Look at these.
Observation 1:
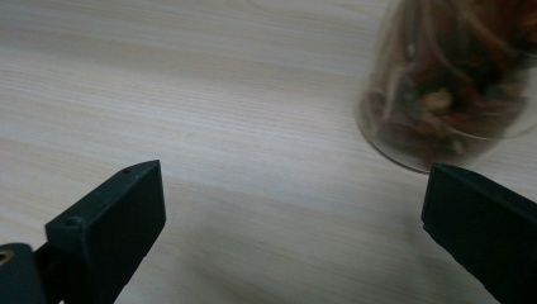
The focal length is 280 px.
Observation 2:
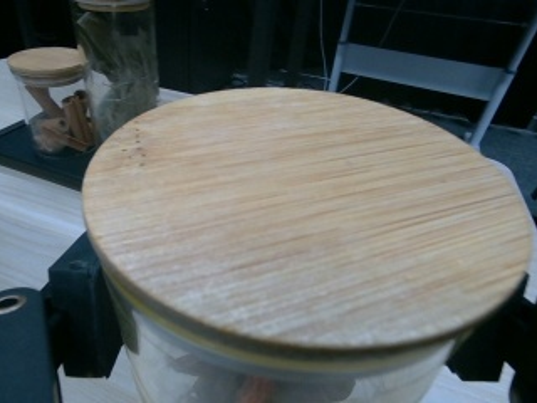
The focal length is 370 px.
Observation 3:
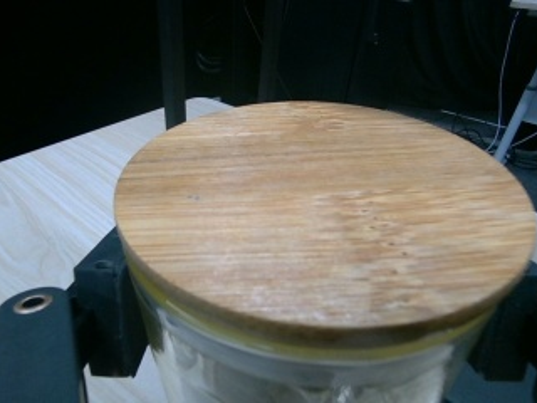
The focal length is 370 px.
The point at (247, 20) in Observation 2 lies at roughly 86 in from the camera.
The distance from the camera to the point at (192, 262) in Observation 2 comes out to 2 in.
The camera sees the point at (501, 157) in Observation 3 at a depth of 70 in.
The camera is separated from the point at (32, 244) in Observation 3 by 12 in.
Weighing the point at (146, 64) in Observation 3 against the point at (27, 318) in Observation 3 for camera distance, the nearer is the point at (27, 318) in Observation 3.
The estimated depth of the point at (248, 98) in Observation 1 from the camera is 6 in.
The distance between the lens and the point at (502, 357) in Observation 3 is 3 in.
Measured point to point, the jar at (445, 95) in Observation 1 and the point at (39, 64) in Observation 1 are 8 in apart.
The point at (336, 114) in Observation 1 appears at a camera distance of 6 in.
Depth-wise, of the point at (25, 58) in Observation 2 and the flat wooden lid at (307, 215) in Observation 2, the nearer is the flat wooden lid at (307, 215) in Observation 2.
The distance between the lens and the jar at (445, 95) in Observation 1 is 4 in.
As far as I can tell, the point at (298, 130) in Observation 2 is 3 in from the camera.
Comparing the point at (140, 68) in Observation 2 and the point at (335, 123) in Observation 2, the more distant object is the point at (140, 68) in Observation 2.
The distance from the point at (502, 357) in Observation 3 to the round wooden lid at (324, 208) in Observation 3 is 2 in.
